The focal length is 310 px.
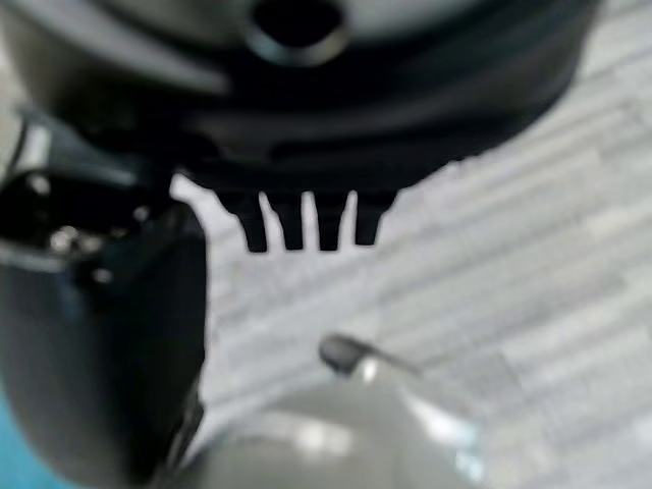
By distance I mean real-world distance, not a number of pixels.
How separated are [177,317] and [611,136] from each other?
83.9 centimetres

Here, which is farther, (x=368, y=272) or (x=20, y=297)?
(x=368, y=272)

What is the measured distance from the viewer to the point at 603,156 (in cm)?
59.7

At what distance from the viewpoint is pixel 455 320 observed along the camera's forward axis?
0.576 meters

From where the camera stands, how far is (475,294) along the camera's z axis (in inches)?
22.85

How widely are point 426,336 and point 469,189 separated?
308 mm

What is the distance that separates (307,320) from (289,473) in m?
0.489

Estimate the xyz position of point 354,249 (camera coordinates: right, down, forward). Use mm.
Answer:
(59, -13, 637)

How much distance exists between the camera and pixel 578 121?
0.621 metres

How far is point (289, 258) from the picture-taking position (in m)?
0.658

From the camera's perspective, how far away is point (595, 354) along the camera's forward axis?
536mm

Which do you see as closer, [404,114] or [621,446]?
[404,114]

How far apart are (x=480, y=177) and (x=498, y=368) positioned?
1.211 feet

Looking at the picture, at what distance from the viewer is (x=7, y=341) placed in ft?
0.189

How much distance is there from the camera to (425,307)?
1.932 feet

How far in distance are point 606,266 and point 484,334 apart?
254 mm

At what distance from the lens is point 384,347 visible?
1.915 feet

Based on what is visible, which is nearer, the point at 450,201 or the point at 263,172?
the point at 263,172

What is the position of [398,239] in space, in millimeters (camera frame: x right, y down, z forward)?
(150, -32, 626)

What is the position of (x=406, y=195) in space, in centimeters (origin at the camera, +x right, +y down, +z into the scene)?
(17.2, -12.7, 64.5)

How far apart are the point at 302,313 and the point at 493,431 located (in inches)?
15.76
